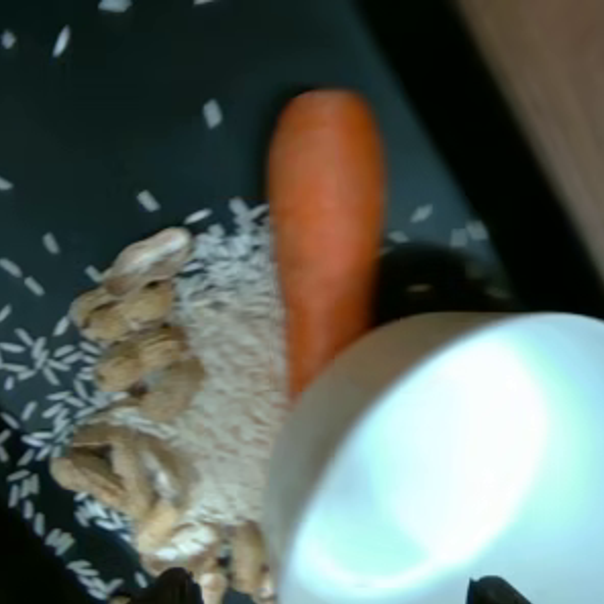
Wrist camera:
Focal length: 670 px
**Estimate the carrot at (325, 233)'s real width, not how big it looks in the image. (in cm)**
Just about 3.0 cm.

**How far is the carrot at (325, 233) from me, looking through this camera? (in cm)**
About 18.0 cm.

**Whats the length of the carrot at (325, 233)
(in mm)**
It's 73 mm long.

